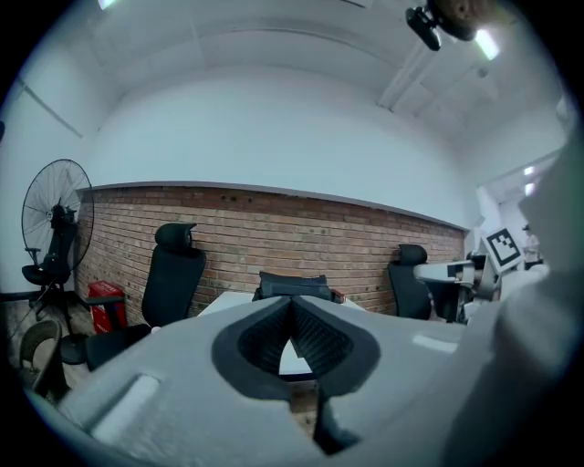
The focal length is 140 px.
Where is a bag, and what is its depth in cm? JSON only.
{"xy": [294, 285], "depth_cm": 54.4}
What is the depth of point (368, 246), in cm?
97.9
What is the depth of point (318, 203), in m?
0.967
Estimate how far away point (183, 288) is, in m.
0.556
